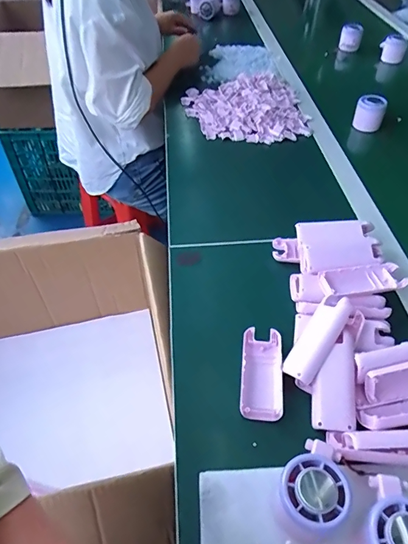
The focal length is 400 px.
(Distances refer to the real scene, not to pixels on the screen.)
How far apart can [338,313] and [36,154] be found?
1.687 m

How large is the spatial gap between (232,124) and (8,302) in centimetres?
58.8

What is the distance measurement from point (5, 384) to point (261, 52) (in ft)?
3.403

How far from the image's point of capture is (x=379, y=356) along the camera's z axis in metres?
0.417

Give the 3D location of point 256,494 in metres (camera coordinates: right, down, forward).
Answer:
(0.047, 0.200, 0.361)

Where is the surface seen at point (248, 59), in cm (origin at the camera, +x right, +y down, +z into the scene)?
(12.0, -56.7, 107.4)

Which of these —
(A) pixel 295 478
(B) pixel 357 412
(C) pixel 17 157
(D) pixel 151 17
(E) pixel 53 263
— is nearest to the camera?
(A) pixel 295 478

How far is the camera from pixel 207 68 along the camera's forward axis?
104.5 centimetres

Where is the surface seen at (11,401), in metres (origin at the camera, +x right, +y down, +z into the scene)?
(-0.386, 0.259, 0.804)

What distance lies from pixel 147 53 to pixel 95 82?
161mm

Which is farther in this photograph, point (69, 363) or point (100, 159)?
point (100, 159)

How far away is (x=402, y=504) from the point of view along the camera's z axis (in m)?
0.311

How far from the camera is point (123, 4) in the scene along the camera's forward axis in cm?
75.0

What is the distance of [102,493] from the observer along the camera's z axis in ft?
1.483

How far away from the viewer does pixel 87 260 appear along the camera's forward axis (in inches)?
30.97

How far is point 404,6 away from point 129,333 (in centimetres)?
142.0

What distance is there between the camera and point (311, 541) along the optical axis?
336 millimetres

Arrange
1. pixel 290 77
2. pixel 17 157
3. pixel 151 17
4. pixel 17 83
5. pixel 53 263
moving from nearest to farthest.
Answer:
pixel 53 263, pixel 151 17, pixel 290 77, pixel 17 83, pixel 17 157

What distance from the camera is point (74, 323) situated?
0.890m

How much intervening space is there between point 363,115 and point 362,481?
0.712 metres

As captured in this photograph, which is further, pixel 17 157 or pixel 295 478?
pixel 17 157

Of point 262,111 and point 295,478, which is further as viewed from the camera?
point 262,111

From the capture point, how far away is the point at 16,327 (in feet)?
2.845
